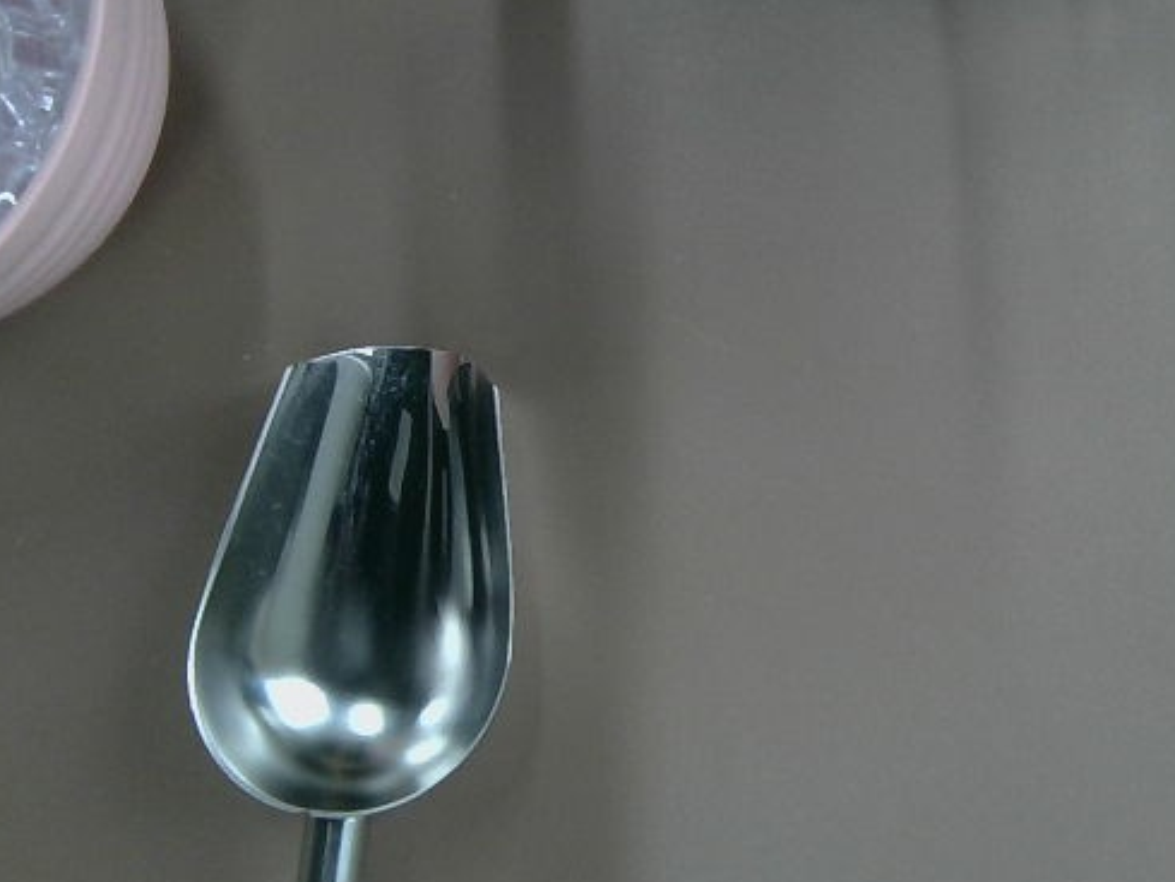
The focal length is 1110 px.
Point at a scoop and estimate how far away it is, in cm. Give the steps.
Position in the image: (349, 654)
Endpoints: (194, 643), (485, 726)
Apparent size = sqrt((485 - 194)^2 + (726 - 643)^2) = 303 px
Actual size ≈ 9.4 cm
Distance = focal length * actual size / apparent size = 1110 * 9.4 / 303 = 34.4 cm
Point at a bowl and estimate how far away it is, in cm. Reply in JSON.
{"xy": [109, 106], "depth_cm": 30.3}
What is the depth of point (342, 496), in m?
0.355
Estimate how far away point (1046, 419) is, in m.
0.376
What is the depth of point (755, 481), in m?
0.378
